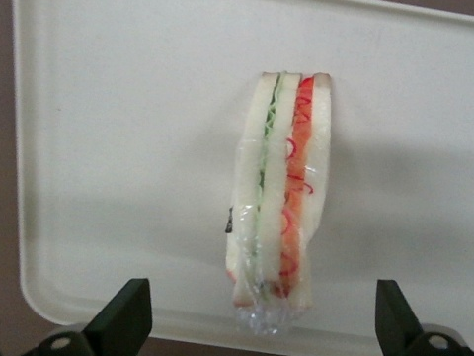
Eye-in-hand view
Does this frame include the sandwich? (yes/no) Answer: yes
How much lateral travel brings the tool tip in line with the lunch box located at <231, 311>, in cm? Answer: lunch box not visible
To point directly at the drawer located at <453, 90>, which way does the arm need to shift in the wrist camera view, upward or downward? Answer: not found
